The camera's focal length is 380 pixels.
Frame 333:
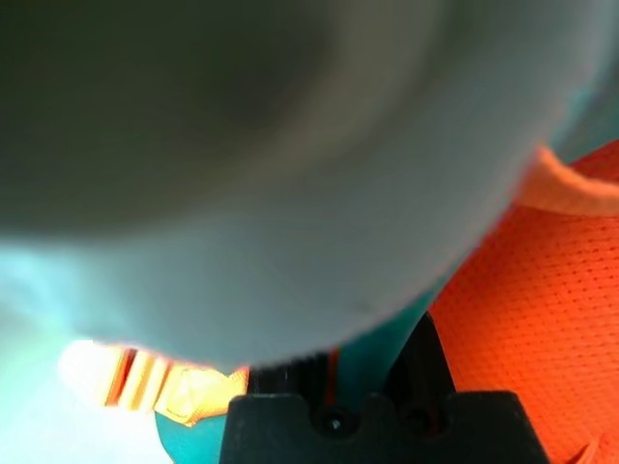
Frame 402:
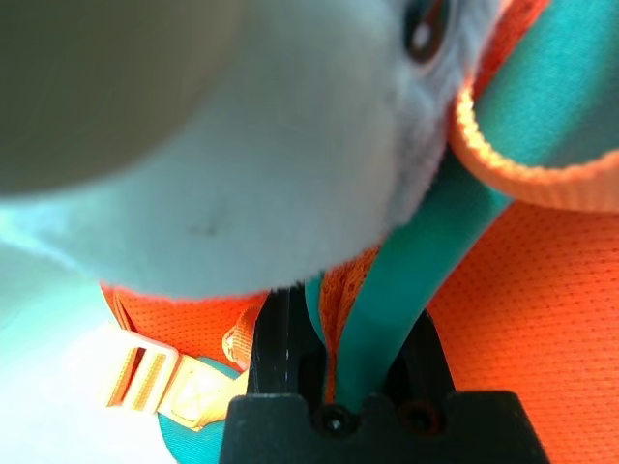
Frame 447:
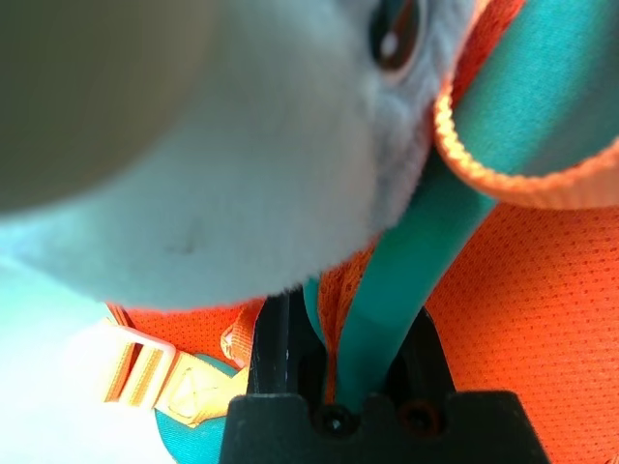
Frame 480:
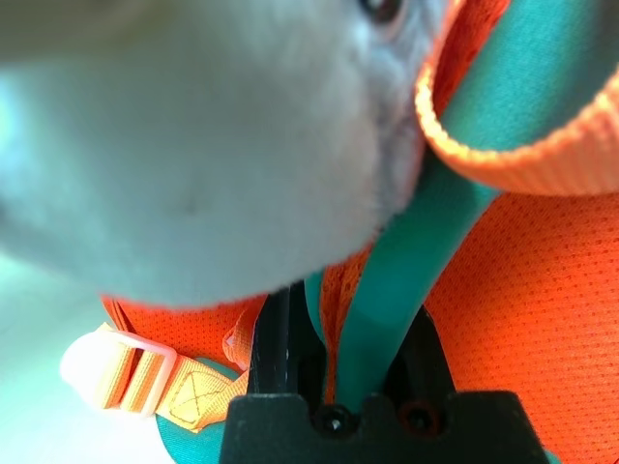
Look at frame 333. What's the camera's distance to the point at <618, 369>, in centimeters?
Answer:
10.6
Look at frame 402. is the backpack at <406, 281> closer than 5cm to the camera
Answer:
No
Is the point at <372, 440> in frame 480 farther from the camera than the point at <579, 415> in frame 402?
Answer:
No
